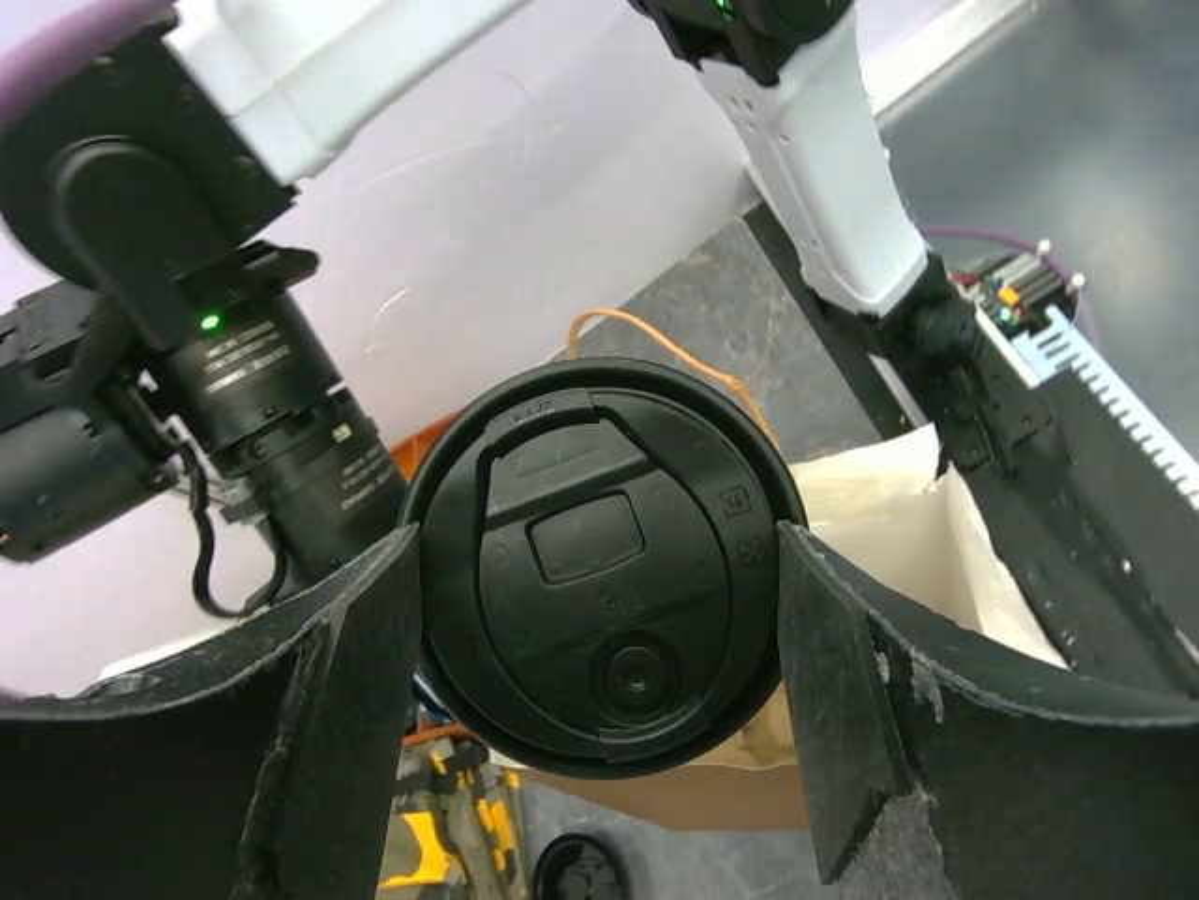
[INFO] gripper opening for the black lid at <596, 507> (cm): 7
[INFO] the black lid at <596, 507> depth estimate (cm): 14
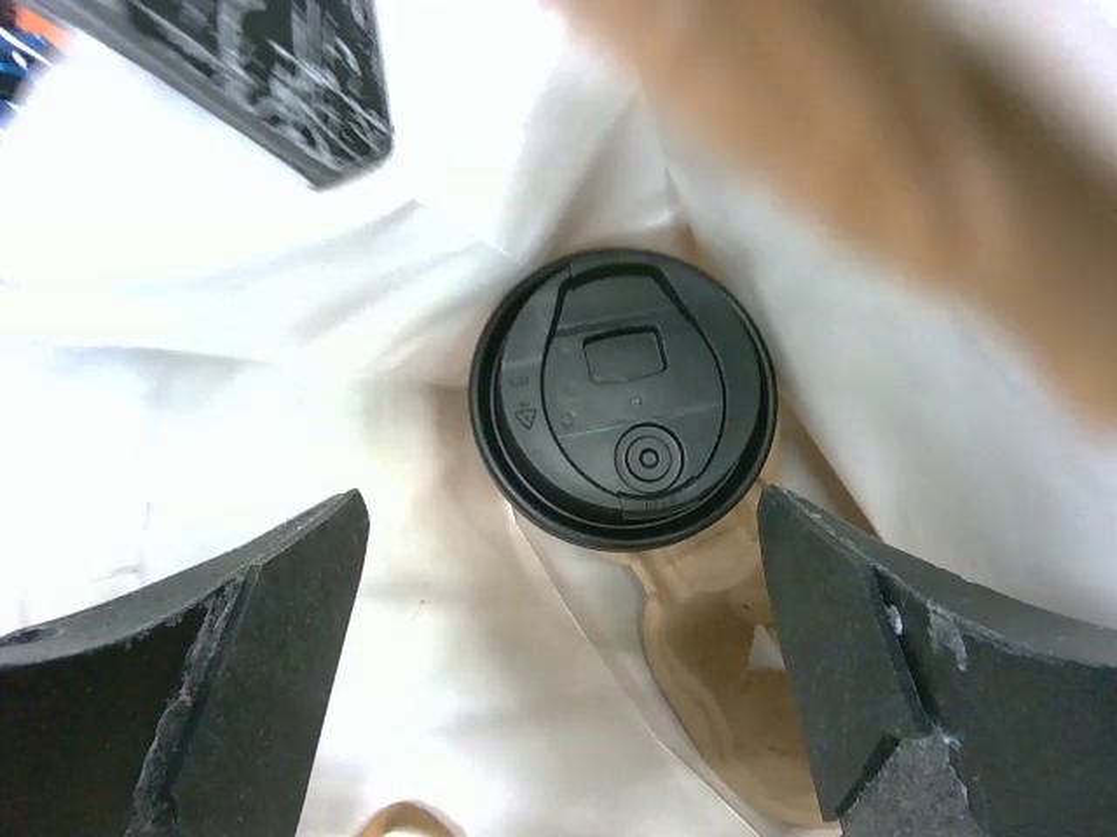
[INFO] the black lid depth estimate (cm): 19
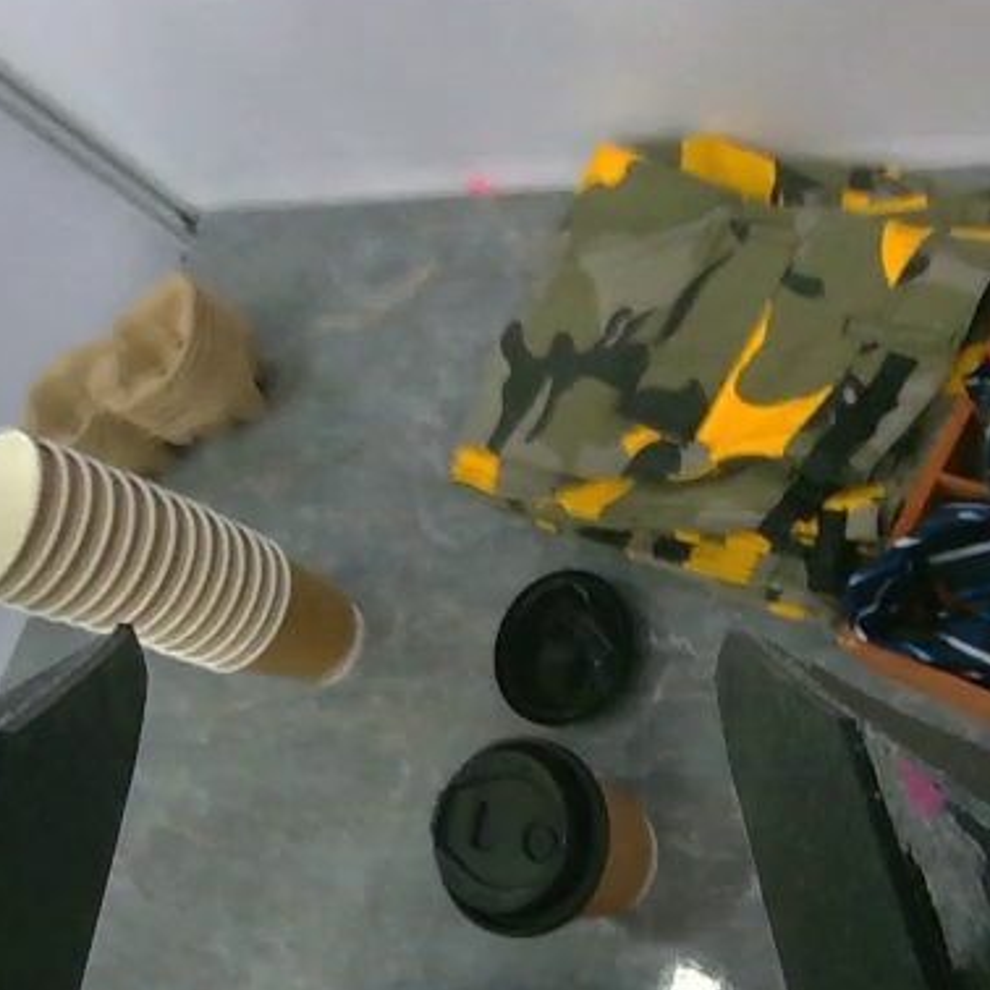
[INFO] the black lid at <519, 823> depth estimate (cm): 46
